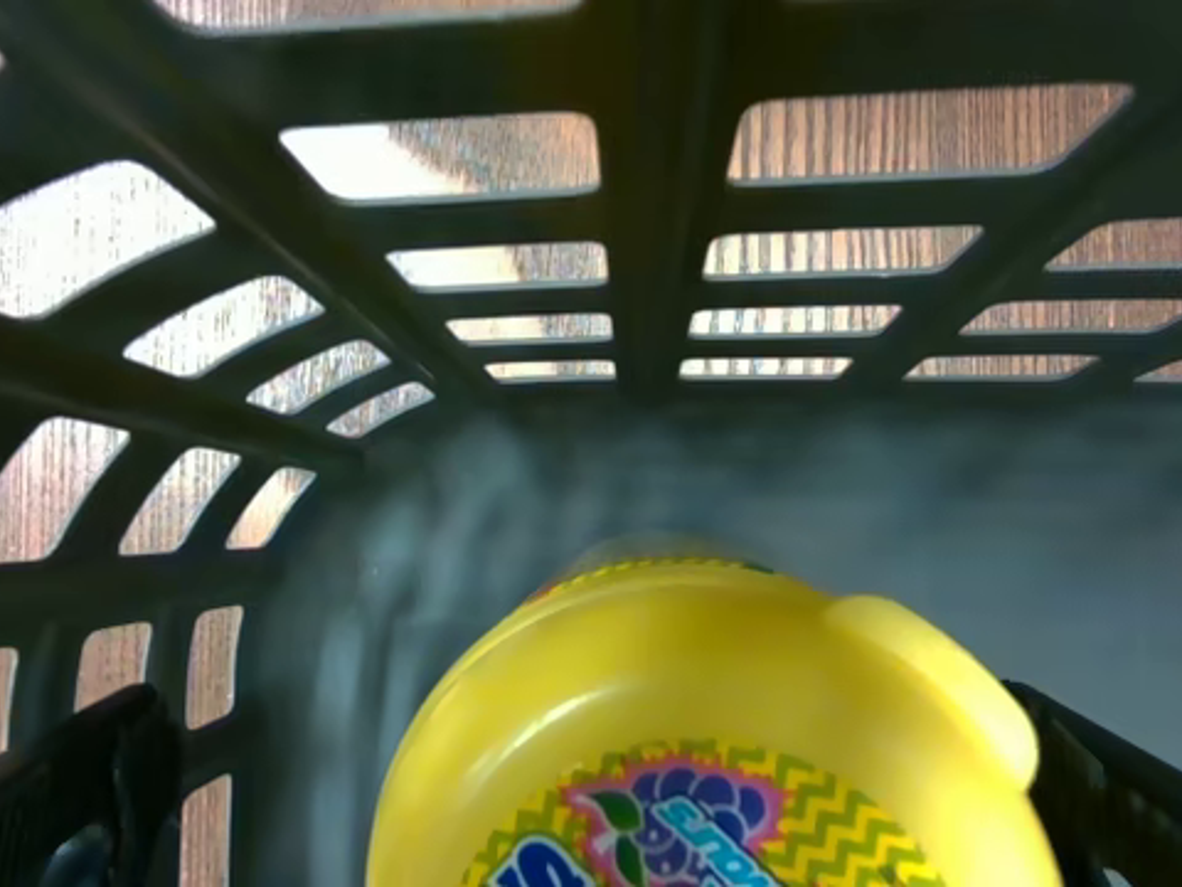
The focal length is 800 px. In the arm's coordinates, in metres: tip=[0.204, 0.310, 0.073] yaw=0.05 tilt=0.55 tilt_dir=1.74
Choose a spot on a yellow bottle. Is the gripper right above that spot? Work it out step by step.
Yellow bottle: pixel (710, 725)
Spot straight below the gripper: (570, 728)
Offset right in the image ≈ 0.013 m
Offset up in the image ≈ 0.010 m
Image right, in the arm's axes = (cos(yaw), sin(yaw)) = (cos(0.05), sin(0.05)) = (0.999, 0.050)
Image up, in the arm's axes = (-sin(yaw), cos(yaw)) = (-0.050, 0.999)
Move = offset right × image right + offset up × image up = 0.013 × (0.999, 0.050) + 0.010 × (-0.050, 0.999) = (0.012, 0.011) m
Target = tip + move = (0.204, 0.310) + (0.012, 0.011) = (0.216, 0.321) m
Distance to move = √(0.012² + 0.011²) = 0.016 m
Lined up (within 0.02 m)? 0.016 < 0.02, so yes
